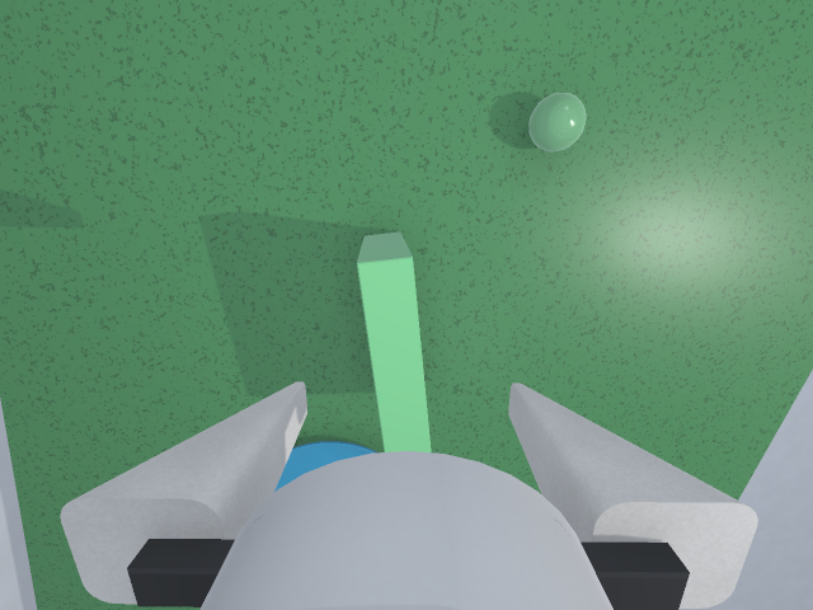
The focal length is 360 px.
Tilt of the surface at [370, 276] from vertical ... 90 deg
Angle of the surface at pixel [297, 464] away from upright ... 90 deg
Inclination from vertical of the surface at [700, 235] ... 90 deg
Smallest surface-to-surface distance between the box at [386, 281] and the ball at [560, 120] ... 133 mm
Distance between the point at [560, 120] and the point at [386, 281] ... 189 mm
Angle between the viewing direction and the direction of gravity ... 19 deg
